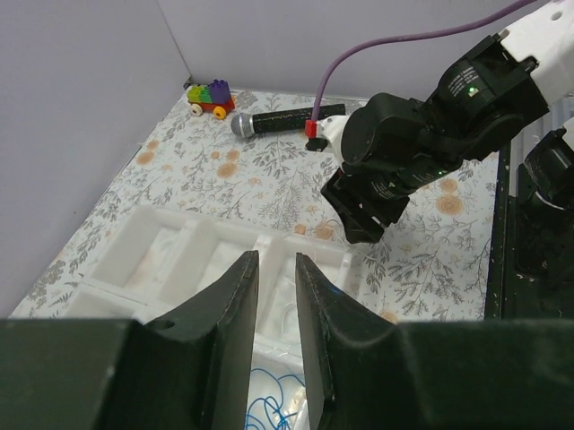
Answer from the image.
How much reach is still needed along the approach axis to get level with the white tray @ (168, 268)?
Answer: Roughly 17.7 centimetres
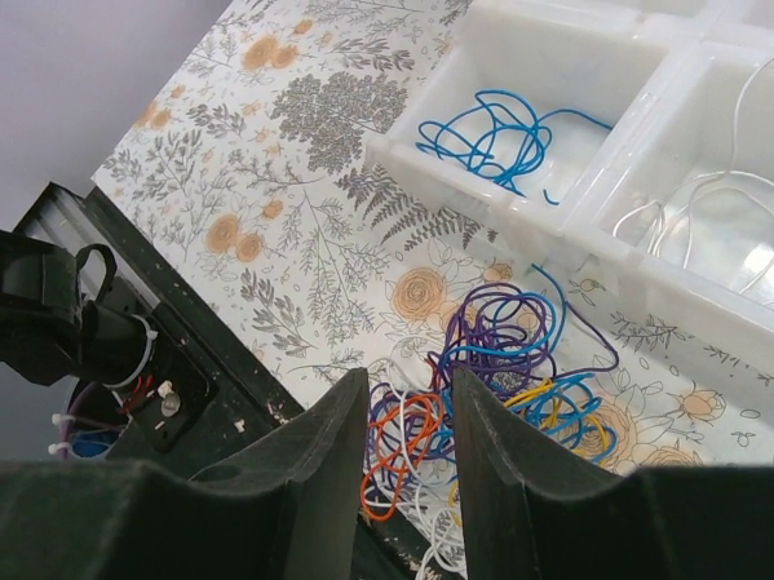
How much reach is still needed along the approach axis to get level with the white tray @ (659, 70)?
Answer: Roughly 17.1 centimetres
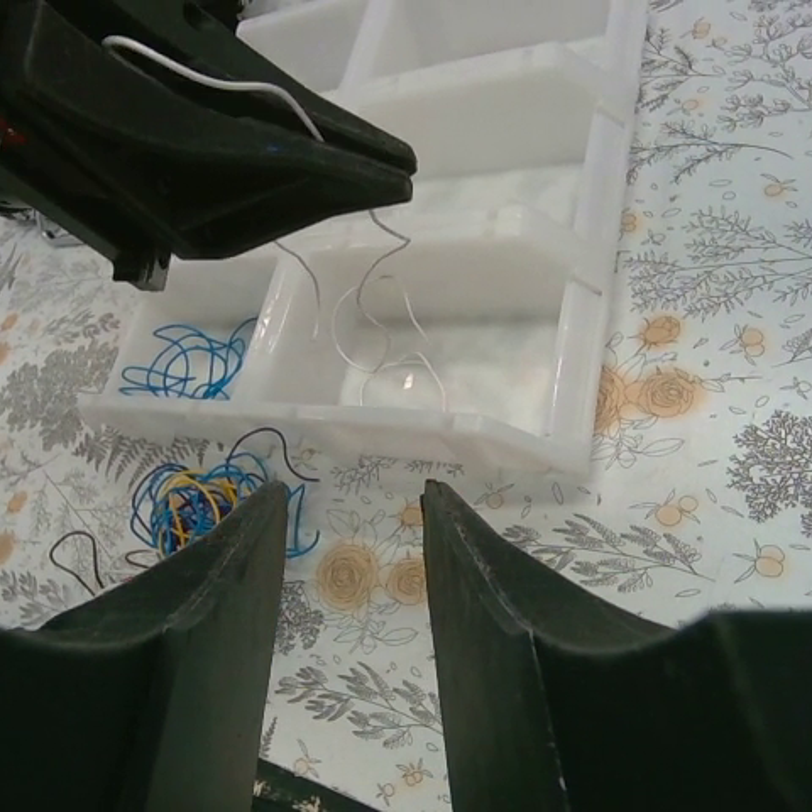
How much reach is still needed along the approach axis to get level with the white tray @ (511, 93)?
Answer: Roughly 32.9 centimetres
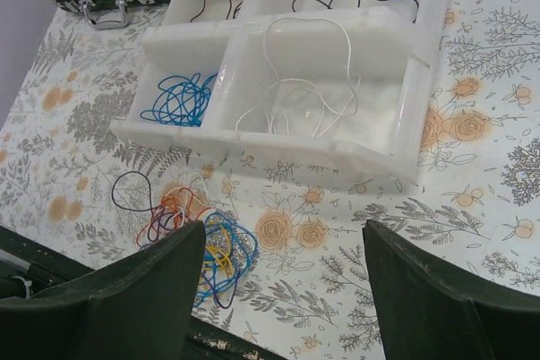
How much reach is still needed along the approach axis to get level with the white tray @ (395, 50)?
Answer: Roughly 20.2 centimetres
